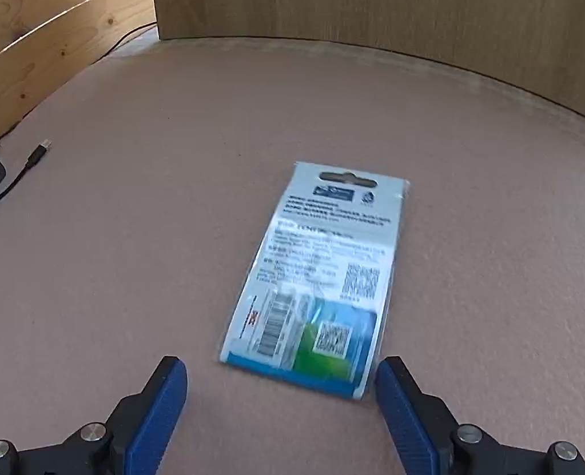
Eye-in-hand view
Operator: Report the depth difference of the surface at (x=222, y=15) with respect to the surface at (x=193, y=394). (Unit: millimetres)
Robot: 216 millimetres.
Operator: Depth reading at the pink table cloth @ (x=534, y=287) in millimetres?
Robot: 133 millimetres.
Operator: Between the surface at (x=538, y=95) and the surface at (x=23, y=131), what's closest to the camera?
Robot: The surface at (x=538, y=95).
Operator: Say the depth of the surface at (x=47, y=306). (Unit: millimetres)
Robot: 149 millimetres.
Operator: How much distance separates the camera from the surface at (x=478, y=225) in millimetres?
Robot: 157 millimetres.
